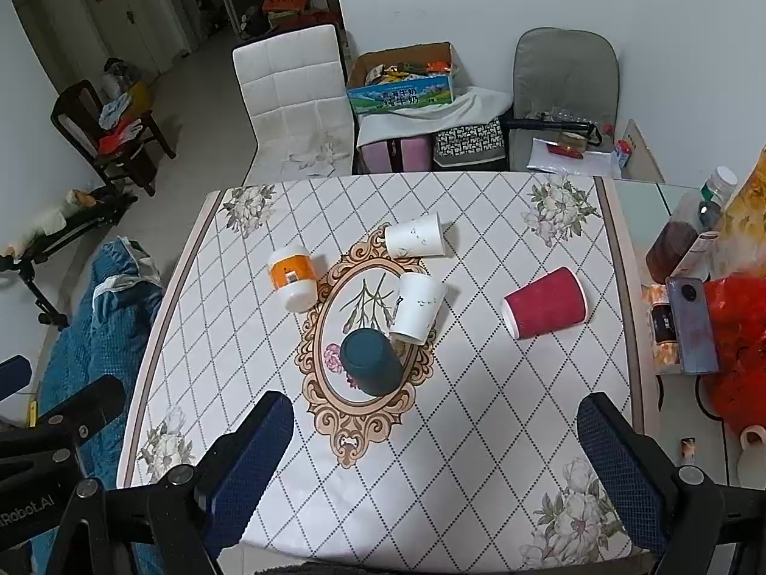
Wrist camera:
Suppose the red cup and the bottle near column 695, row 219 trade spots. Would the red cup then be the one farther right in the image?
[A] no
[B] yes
[B] yes
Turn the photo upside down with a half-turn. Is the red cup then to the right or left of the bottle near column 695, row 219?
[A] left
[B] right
[B] right
